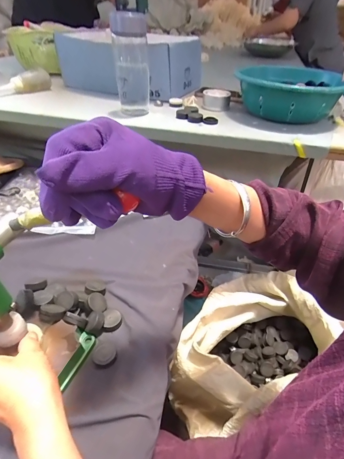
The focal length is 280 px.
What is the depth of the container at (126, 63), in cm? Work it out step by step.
Endpoints: (127, 11), (133, 116)
True span ≈ 22.0 cm
Apparent span = √((133 - 127)² + (116 - 11)²) = 105 px
Distance = focal length · true span / apparent span = 280 · 22.0 / 105 = 58.7 cm
